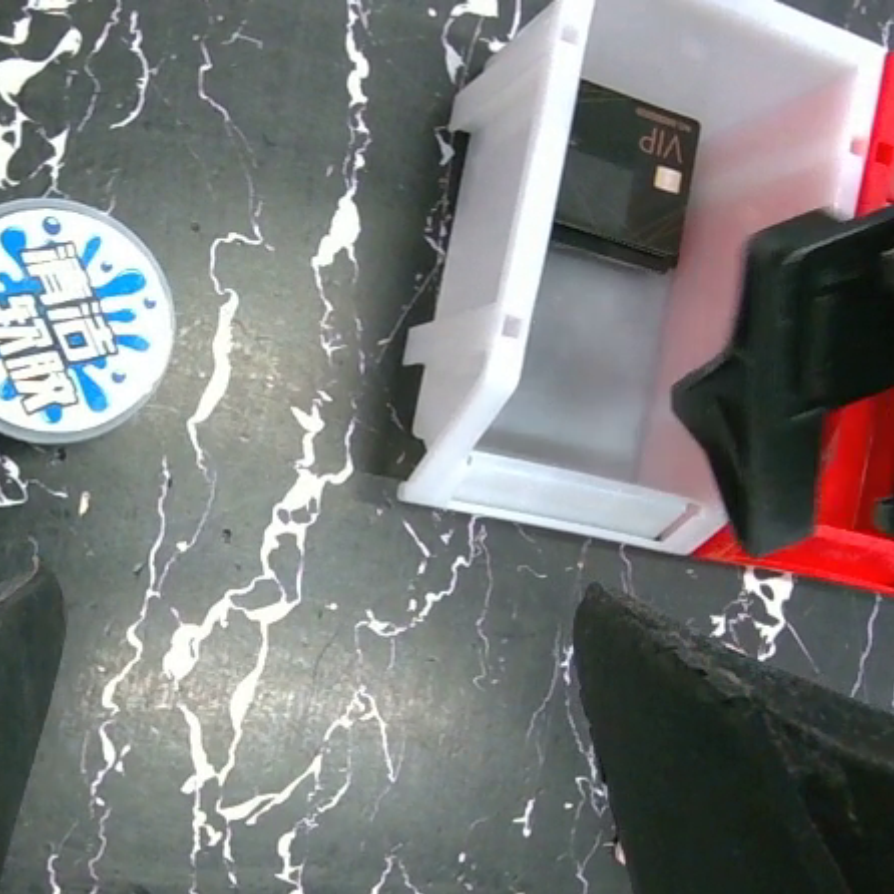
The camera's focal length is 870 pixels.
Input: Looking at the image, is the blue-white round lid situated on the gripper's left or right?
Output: left
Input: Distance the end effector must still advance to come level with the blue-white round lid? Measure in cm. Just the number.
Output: 10
